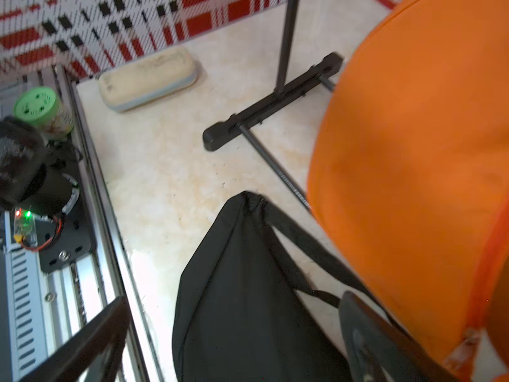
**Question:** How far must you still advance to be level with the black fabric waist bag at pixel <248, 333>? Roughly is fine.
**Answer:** 9 cm

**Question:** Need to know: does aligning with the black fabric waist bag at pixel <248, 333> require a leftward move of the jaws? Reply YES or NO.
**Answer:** NO

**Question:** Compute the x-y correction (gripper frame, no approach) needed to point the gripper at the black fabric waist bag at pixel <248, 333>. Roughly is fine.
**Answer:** right 2 cm, then down 17 cm

